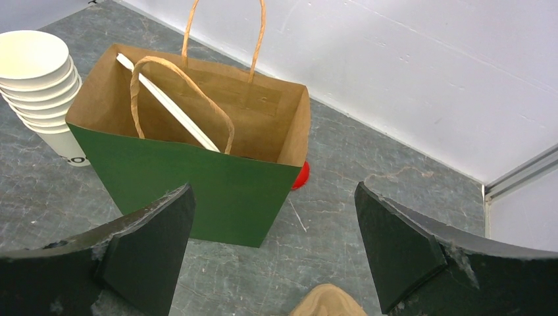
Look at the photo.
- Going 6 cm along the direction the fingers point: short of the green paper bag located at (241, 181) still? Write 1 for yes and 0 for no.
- 1
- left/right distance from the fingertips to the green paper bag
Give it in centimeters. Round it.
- Roughly 4 cm to the left.
